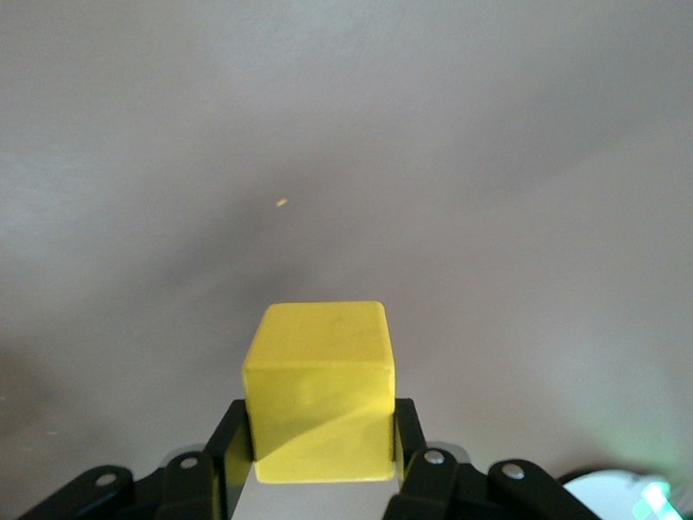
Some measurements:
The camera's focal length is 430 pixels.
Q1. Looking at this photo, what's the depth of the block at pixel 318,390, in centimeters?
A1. 14 centimeters

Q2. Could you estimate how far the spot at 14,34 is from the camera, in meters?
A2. 0.28 meters

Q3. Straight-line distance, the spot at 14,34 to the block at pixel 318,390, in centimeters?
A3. 31 centimeters

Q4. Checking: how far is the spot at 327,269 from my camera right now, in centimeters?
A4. 36 centimeters

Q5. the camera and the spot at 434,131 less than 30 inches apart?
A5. yes

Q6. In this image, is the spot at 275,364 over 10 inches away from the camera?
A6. no

